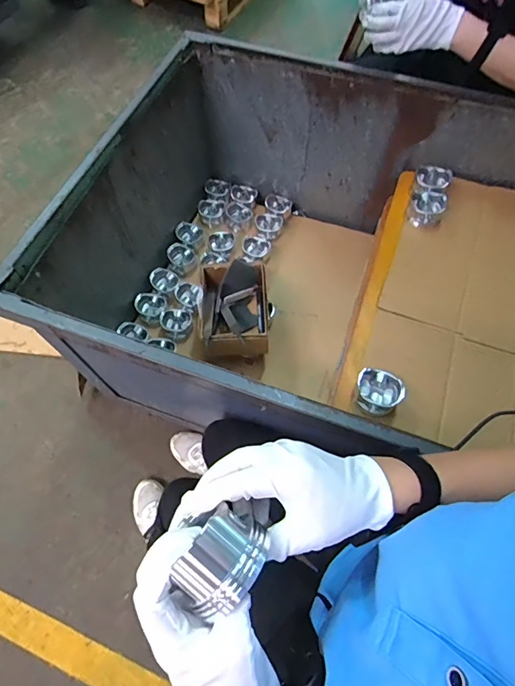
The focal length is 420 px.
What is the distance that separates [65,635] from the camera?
992mm

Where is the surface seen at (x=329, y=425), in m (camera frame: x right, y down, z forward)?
(0.091, 0.106, 0.532)

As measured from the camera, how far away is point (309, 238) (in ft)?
3.905

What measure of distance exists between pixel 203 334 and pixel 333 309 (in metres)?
0.403

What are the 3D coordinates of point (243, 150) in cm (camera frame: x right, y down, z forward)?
(-3.5, -50.6, 109.2)

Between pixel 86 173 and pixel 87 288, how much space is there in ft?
0.701

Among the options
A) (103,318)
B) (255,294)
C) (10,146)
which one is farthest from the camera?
(10,146)

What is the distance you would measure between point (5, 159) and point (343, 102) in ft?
4.497

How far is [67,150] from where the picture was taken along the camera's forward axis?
1626 millimetres

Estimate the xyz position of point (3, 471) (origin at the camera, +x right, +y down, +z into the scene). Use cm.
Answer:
(-70.9, 35.8, 116.4)

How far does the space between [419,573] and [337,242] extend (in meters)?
1.036

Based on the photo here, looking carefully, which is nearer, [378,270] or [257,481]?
[257,481]

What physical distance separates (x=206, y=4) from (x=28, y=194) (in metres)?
1.140

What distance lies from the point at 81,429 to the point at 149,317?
432mm

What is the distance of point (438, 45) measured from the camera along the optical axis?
0.767 meters

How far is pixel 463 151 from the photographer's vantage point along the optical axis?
2.937 feet

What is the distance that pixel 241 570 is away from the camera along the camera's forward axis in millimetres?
303

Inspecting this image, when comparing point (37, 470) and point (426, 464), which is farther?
point (37, 470)

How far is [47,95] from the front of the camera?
1734mm

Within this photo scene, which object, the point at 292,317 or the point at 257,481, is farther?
the point at 292,317

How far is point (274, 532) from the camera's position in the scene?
0.325 meters

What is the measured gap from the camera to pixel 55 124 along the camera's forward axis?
1678mm

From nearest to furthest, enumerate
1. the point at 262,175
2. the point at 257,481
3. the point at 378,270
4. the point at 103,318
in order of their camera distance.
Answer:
1. the point at 257,481
2. the point at 378,270
3. the point at 103,318
4. the point at 262,175
